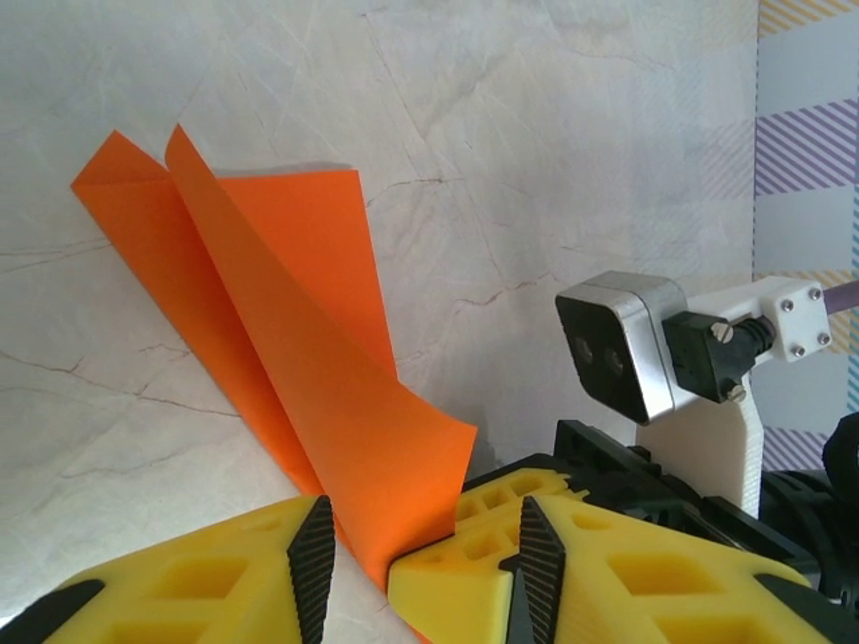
<question>Looking at the image, is the orange paper at (295, 364) situated on the gripper's left or right?</question>
<answer>Left</answer>
<question>Compute the depth of the orange paper at (295, 364) in camera coordinates. No need to be exact. Write numbers in words.</question>
<answer>Five inches</answer>
